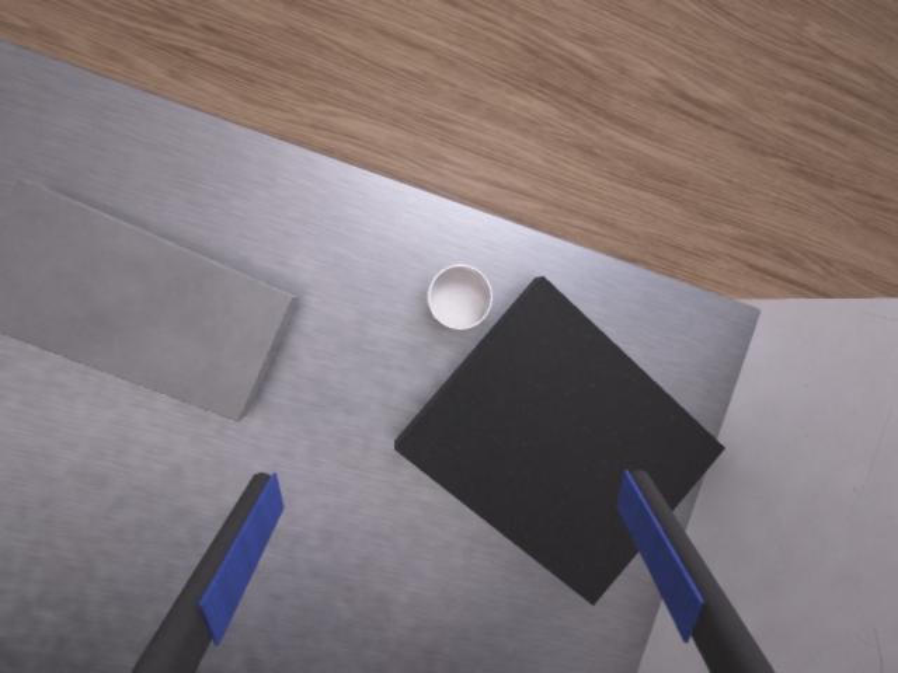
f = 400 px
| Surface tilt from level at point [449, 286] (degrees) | 0 |
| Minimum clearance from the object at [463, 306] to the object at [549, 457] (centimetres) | 1.4 |
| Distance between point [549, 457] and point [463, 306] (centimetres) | 15.0 |
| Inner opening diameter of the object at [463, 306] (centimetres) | 5.0 |
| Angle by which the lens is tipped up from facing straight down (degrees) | 9 |
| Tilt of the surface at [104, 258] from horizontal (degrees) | 0 |
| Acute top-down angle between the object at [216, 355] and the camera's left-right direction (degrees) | 25 |
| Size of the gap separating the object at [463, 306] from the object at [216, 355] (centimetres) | 10.4 |
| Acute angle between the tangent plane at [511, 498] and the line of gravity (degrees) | 90 |
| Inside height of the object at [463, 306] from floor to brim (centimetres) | 1.8 |
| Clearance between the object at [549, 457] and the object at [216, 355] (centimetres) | 12.0 |
